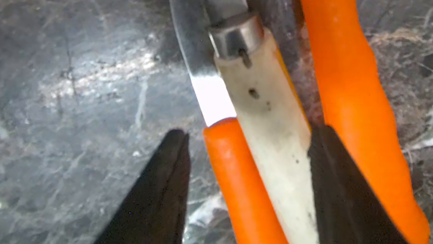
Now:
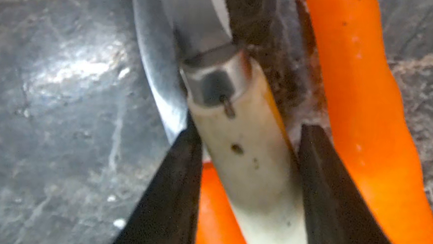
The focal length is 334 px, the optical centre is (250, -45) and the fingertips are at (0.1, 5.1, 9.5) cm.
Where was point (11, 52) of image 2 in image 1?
[61, 23]
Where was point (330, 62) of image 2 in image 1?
[314, 27]
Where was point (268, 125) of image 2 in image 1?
[277, 75]
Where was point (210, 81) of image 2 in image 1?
[231, 38]
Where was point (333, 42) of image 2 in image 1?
[315, 9]
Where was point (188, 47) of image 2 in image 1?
[214, 14]
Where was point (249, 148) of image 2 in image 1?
[263, 93]
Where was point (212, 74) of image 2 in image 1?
[233, 32]
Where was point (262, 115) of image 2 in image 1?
[272, 66]
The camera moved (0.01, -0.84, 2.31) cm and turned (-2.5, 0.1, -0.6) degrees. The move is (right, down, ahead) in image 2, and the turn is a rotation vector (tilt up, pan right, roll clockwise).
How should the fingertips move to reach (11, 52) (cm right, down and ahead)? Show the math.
Same point in image 1: (61, 23)
Lens distortion: small
Without the rotation = (61, 23) rotated by (2.5, -0.1, 0.6) degrees = (61, 6)
Shift in x = 61 - 11 = 50 px
Pixels from centre = 61 - 250 = -189 px
Depth = (focal length * move right - pixels from centre * move ahead) / shift = (334 * 0.01 - (-189) * 2.31) / 50 = (3.34 - (-436.59)) / 50 = 439.93 / 50 = 8.8 cm
Right of the camera ≈ -6.3 cm
Down from the camera ≈ 2.4 cm
From the fingertips = (right, down, depth) - fingertips = (-6.3, 2.4, 8.8) - (0.1, 5.1, 9.5) = (-6.4, -2.7, -0.7) cm
Is that point where the fingertips would close? no
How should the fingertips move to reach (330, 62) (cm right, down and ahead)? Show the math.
Same point in image 1: (314, 27)
Lens distortion: small
Without the rotation = (314, 27) rotated by (2.5, -0.1, 0.6) degrees = (312, 13)
Shift in y = 13 - 62 = -49 px
Pixels from centre = 13 - (-45) = 58 px
Depth = (focal length * move down - pixels from centre * move ahead) / shift = (334 * (-0.84) - 58 * 2.31) / (-49) = (-280.56 - 133.98) / (-49) = -414.54 / (-49) = 8.5 cm
Right of the camera ≈ 2.0 cm
Down from the camera ≈ 2.5 cm
From the fingertips = (right, down, depth) - fingertips = (2.0, 2.5, 8.5) - (0.1, 5.1, 9.5) = (1.9, -2.6, -1.0) cm
Is that point where the fingertips would close? no
